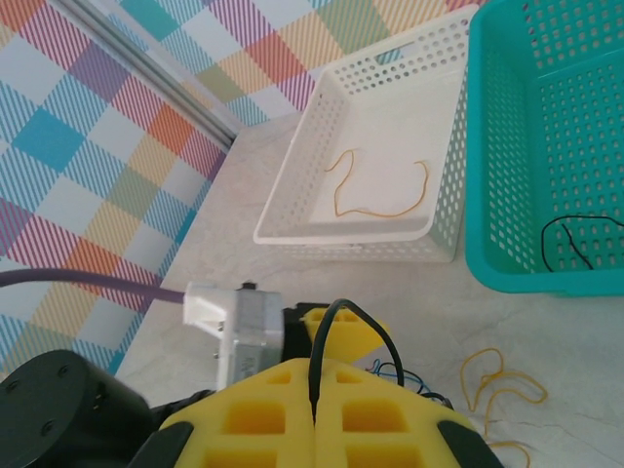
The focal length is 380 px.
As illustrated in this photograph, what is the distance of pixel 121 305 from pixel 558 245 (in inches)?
30.32

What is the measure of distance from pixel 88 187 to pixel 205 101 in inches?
12.49

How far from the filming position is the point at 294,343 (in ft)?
0.900

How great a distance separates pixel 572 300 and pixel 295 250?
30.2 cm

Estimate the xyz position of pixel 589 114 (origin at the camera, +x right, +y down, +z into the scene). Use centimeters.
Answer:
(29.1, -12.5, 39.2)

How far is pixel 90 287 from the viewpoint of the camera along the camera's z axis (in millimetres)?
747

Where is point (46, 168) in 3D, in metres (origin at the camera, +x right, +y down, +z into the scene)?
(-0.475, -0.122, 0.691)

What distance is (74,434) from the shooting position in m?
0.166

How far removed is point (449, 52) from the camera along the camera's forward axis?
52.9 cm

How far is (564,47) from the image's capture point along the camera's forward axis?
1.387 ft

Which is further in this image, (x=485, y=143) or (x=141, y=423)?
(x=485, y=143)

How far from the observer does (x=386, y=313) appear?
42.8 cm

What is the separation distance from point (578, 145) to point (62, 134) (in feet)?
2.650

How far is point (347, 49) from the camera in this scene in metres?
0.608

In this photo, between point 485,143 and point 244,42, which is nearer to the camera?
point 485,143

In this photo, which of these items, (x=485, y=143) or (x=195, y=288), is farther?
(x=485, y=143)

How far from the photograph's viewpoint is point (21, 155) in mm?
665

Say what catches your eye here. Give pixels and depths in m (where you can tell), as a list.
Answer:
- black cable [368,319]
- orange cord [383,215]
- white basket [292,210]: 0.567 m
